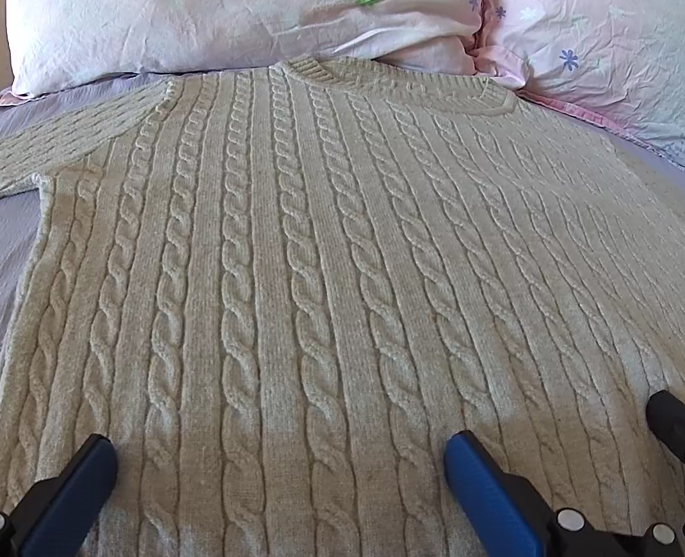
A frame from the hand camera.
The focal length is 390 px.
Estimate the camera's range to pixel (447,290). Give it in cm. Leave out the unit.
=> 15.6
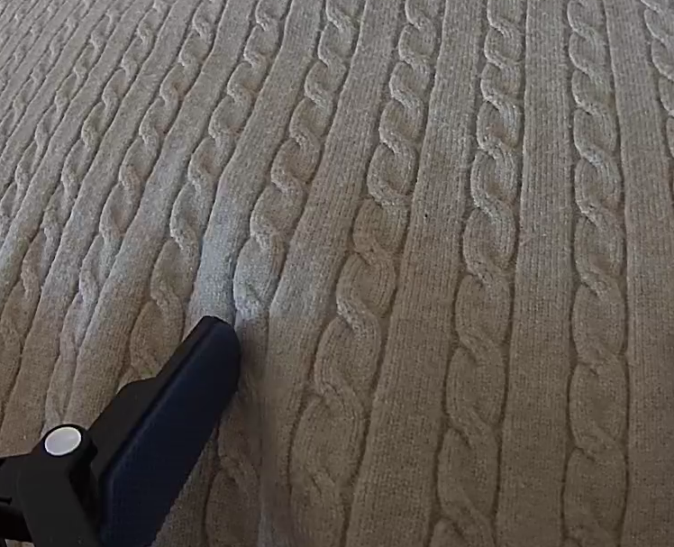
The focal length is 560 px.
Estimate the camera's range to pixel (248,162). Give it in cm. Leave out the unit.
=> 14.4
